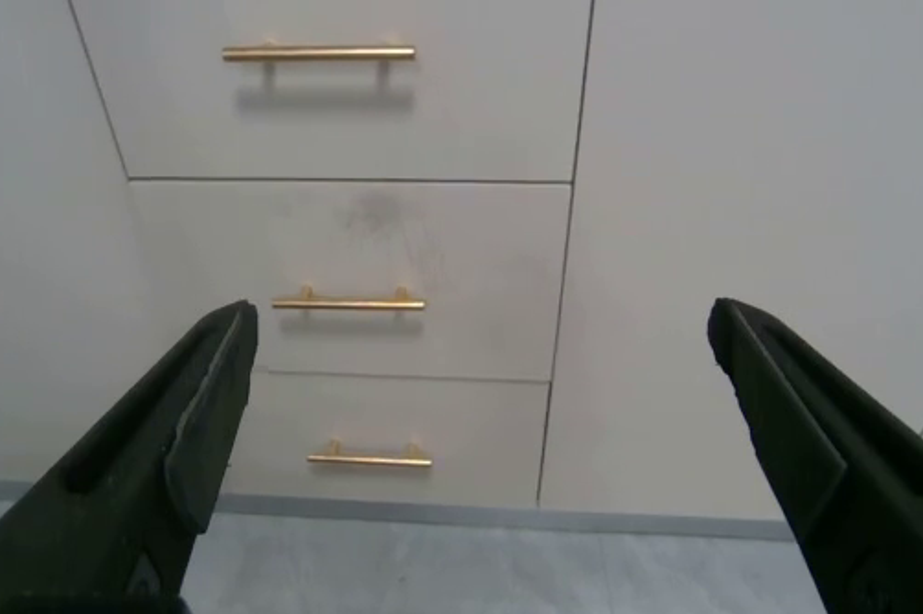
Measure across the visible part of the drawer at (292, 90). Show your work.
Real size ≈ 39.8 cm
Edge pixels: (102, 90), (580, 90)
Apparent size = 580 − 102 = 478 px
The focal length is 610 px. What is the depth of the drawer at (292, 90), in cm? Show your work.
Distance = focal length × real size / apparent size = 610 × 39.8 / 478 = 50.8 cm
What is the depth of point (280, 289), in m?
0.620
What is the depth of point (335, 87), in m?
0.491
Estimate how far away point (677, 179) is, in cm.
52.0
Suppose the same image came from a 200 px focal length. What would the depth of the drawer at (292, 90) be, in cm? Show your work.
Distance = focal length × real size / apparent size = 200 × 39.8 / 478 = 16.7 cm
